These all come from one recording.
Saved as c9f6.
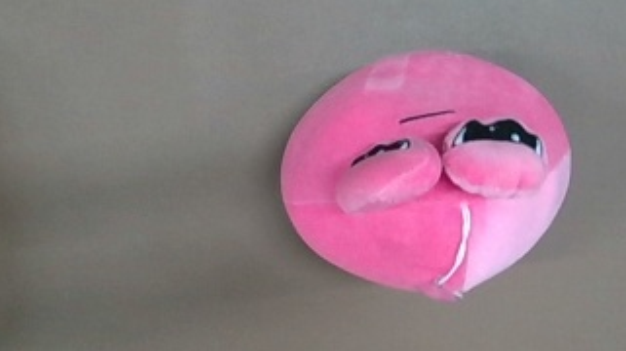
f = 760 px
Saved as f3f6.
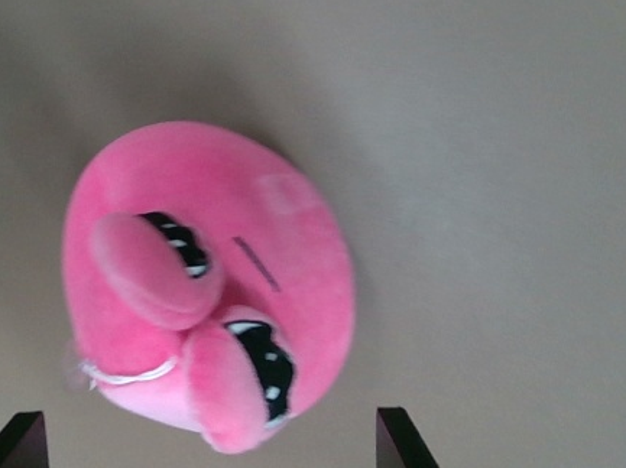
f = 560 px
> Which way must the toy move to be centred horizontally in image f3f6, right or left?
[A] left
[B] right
[B]
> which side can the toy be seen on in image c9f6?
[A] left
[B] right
[B]
